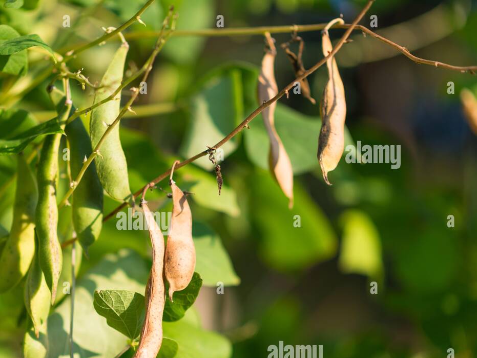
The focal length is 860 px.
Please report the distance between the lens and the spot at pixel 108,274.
approx. 535 mm

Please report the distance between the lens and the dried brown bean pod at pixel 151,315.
approx. 428 mm

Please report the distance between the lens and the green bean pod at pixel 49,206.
approx. 447 mm

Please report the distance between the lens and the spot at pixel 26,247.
approx. 472 mm

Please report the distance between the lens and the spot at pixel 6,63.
approx. 478 mm

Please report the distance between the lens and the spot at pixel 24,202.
approx. 481 mm

